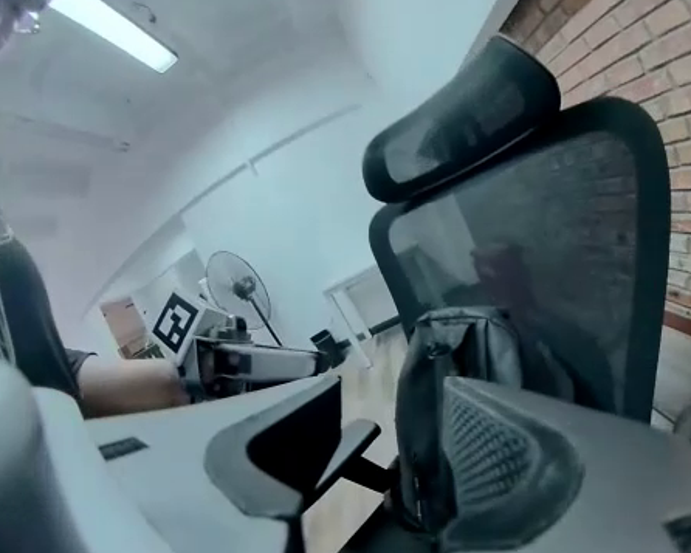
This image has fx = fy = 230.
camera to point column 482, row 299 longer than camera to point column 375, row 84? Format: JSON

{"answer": false}

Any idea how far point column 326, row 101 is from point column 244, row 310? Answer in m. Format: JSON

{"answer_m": 2.03}

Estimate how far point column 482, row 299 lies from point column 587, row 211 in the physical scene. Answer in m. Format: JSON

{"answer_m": 0.21}

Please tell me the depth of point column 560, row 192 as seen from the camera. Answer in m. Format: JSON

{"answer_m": 0.20}

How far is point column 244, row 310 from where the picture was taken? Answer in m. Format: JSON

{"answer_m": 2.08}

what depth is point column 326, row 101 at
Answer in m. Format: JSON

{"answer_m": 1.85}

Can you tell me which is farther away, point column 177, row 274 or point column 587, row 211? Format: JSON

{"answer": "point column 177, row 274"}

